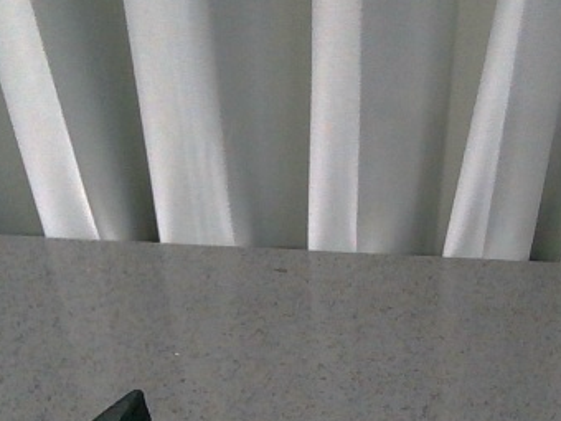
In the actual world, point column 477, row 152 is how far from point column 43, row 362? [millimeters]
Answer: Around 394 mm.
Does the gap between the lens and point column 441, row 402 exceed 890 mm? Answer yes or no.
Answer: No.
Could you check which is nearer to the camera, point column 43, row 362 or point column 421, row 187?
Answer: Point column 43, row 362.
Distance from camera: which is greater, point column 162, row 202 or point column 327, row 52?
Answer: Point column 162, row 202.
